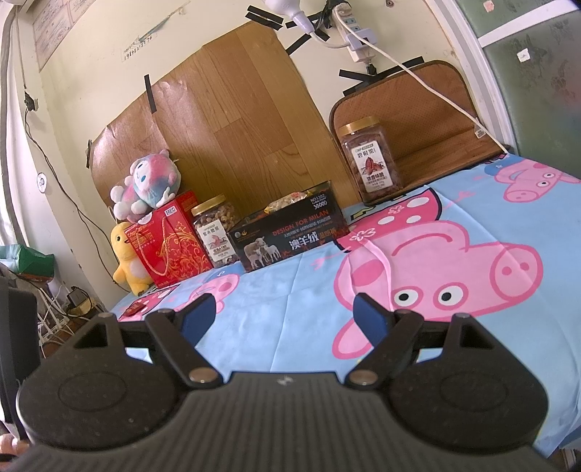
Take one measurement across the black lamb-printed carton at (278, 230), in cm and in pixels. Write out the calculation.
Real size ≈ 19.3 cm
Edge pixels: (234, 248), (339, 207)
Size in pixels = √((339 - 234)² + (248 - 207)²) = 113 px
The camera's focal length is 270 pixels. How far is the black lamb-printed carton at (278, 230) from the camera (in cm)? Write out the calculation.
Depth = focal length × real size / size in pixels = 270 × 19.3 / 113 = 46.1 cm
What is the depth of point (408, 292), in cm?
22.9
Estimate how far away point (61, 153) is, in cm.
74.8
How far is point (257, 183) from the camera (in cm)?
67.6
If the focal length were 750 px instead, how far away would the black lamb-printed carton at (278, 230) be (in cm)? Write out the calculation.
Depth = focal length × real size / size in pixels = 750 × 19.3 / 113 = 128.1 cm
